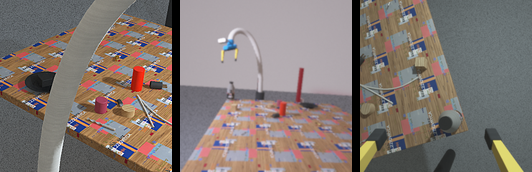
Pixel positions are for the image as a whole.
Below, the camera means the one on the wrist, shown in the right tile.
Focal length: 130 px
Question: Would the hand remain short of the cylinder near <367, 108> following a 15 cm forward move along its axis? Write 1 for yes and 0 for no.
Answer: 1

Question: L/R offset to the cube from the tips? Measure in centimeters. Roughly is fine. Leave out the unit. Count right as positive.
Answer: -8

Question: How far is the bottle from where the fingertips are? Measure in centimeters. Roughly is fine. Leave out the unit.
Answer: 15

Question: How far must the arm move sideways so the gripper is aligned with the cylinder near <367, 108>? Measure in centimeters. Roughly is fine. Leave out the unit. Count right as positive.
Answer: -28

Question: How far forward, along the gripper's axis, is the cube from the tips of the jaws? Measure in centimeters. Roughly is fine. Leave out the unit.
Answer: 34

